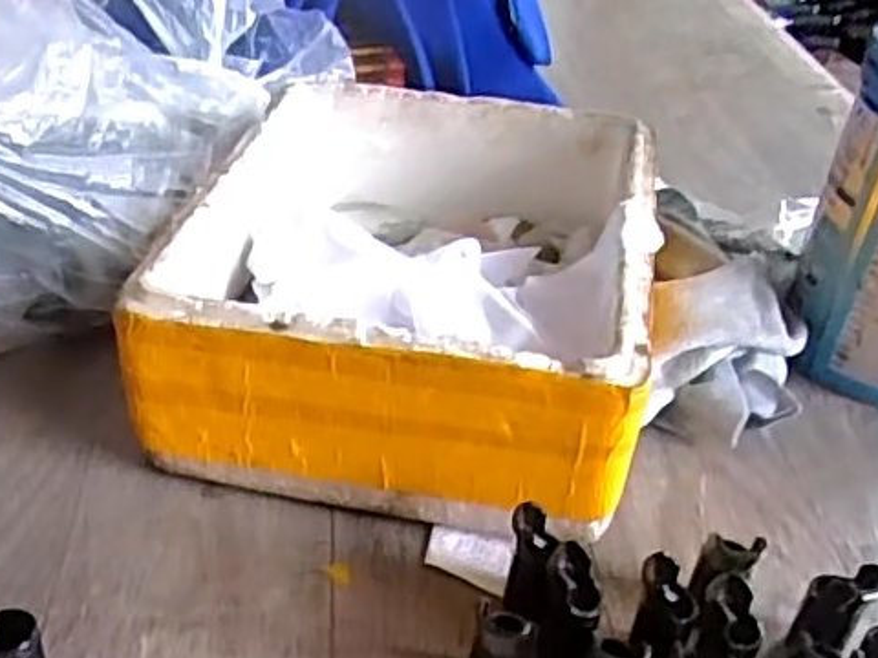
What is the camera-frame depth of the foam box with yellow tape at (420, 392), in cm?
56.5
